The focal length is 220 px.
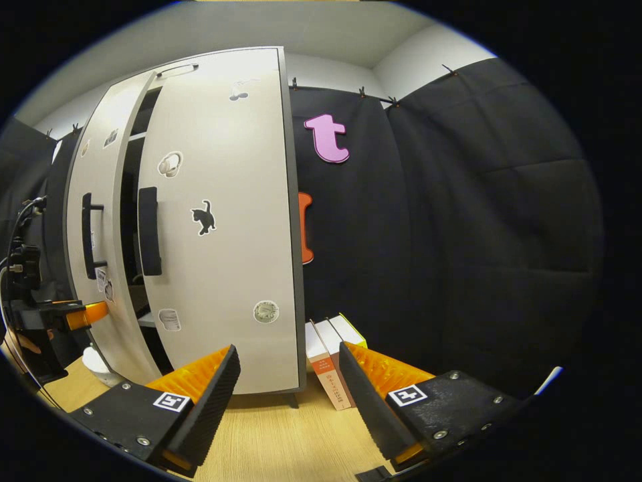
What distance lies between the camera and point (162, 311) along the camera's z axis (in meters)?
0.284

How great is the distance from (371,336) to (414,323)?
22.5cm

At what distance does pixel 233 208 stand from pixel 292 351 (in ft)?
1.076

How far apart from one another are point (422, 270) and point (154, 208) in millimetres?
1020

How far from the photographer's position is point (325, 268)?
2.985 feet

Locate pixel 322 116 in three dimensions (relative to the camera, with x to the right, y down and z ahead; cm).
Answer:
(4.1, -73.4, 94.2)

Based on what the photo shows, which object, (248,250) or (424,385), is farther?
(248,250)

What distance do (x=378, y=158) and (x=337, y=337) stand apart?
0.937 m

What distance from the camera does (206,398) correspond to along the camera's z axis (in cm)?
6.6

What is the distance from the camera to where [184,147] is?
0.293m

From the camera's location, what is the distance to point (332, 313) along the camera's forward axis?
90.6 centimetres

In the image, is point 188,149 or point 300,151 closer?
point 188,149

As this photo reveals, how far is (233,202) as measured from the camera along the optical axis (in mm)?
329

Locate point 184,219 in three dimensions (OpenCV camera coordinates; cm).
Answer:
(-22.1, -4.3, 29.8)

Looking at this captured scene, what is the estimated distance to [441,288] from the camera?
0.827m

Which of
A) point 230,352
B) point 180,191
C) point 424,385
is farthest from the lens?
point 180,191

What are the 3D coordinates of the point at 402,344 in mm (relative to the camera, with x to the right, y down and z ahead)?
(450, 590, 935)

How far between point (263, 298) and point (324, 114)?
1.071 metres

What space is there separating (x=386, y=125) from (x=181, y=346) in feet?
4.563

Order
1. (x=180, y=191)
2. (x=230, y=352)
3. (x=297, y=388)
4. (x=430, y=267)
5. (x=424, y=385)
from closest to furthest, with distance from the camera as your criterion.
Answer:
(x=424, y=385) → (x=230, y=352) → (x=180, y=191) → (x=297, y=388) → (x=430, y=267)

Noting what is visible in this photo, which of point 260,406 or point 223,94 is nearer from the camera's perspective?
point 223,94

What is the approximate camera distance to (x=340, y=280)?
3.002ft

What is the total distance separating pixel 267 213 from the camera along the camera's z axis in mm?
352
